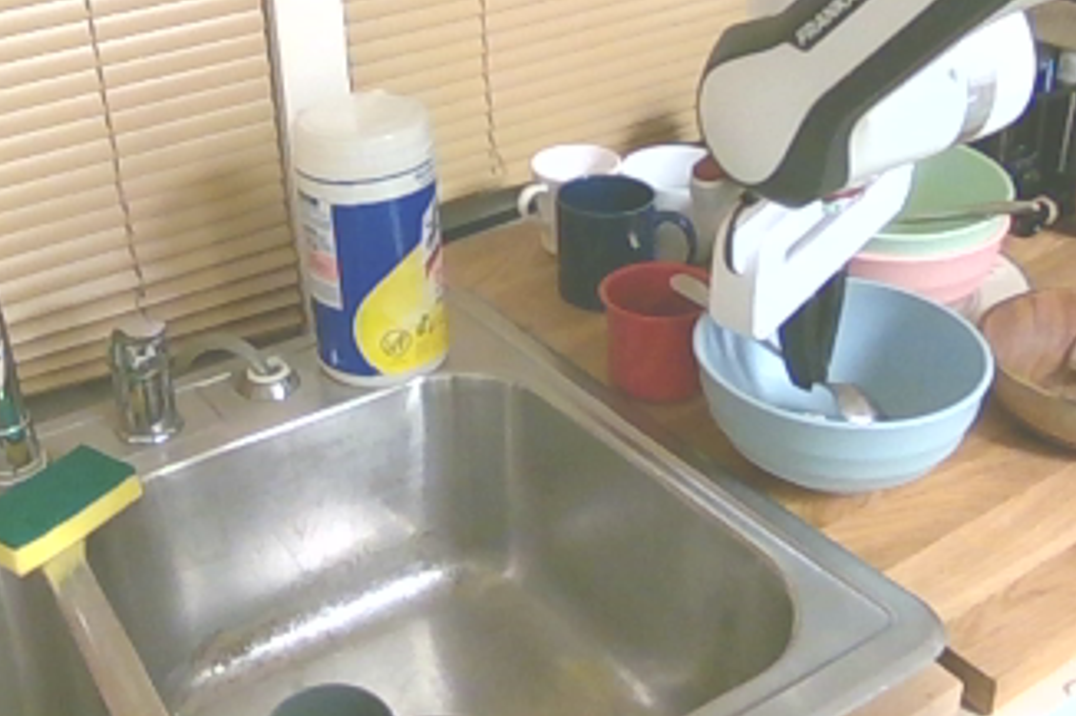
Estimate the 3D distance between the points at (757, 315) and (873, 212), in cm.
13.4
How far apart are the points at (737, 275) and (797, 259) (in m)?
0.045
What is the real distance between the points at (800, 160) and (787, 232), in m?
0.151
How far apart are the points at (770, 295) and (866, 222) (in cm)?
11.3
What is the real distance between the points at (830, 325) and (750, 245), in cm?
15.5
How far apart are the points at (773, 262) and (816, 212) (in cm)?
4.9
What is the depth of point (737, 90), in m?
0.648
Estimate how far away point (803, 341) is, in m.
0.859
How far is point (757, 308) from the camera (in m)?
0.775
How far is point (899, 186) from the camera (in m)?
0.868
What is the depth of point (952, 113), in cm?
65.2
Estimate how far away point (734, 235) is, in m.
0.761
